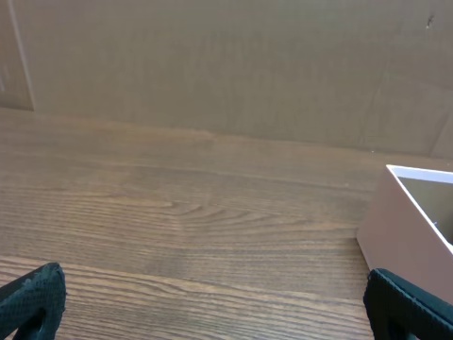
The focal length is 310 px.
Query: Along the line the hand is pointing, how far ahead of the fingertips does the box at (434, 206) lie (centimeters)? Roughly is fine.
Result: Roughly 22 centimeters.
Query: Is the gripper more to the left than the box is?
Result: Yep.
